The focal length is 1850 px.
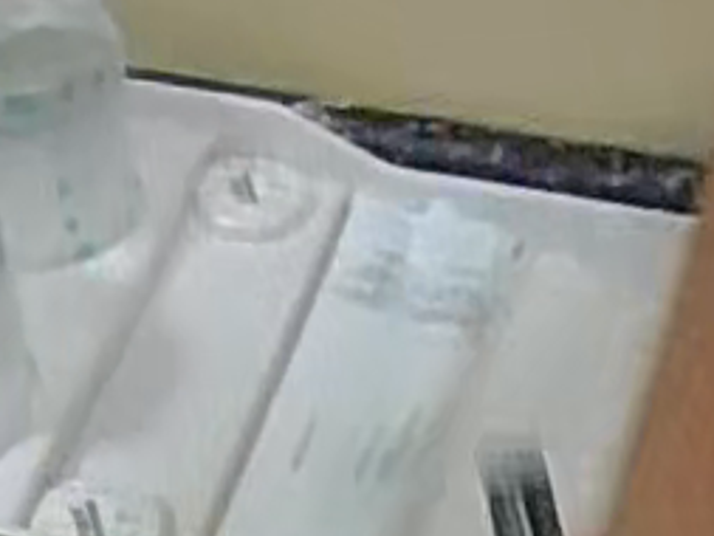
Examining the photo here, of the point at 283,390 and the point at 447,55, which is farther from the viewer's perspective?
the point at 447,55

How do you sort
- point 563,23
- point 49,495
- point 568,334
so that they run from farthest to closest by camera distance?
point 563,23 → point 568,334 → point 49,495

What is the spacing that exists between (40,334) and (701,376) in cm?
26.7

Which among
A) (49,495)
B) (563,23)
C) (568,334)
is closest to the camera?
(49,495)

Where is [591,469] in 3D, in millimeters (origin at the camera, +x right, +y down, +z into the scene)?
(72, 63, 582)

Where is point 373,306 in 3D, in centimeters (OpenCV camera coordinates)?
(0.6, 1.3, 62.6)

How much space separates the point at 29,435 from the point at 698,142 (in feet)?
0.995

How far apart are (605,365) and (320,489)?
11.1cm

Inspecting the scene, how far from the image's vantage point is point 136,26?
2.358ft

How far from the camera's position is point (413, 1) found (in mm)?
686

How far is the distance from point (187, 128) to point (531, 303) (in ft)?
0.450

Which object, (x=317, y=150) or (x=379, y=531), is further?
(x=317, y=150)

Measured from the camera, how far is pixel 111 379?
0.576 meters

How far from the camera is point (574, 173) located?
64.7cm

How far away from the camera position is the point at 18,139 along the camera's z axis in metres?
0.588

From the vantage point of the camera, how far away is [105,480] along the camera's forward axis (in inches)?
21.76

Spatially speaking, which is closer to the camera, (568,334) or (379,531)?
(379,531)

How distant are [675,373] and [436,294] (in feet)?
0.852

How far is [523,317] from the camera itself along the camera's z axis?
2.087ft

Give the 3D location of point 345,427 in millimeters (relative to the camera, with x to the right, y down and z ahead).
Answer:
(-4, 50, 586)

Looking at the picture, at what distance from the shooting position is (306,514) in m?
0.559

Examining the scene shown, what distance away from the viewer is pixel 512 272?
0.649m

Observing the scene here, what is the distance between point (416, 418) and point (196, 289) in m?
0.086
